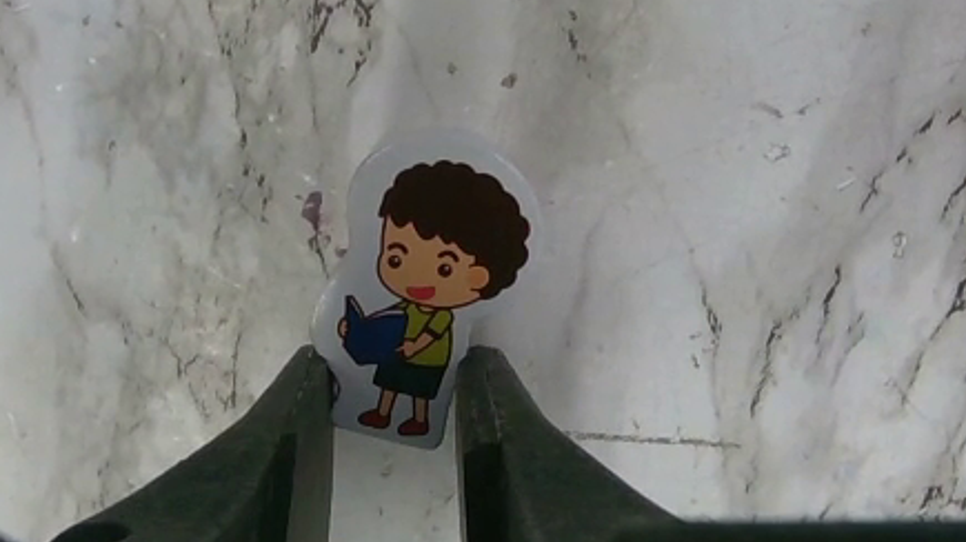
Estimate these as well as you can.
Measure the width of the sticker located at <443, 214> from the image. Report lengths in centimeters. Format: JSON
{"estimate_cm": 2.5}
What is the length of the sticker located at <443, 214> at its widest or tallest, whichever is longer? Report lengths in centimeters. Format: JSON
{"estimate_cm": 4.9}
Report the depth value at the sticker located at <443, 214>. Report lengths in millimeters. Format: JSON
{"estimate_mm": 131}
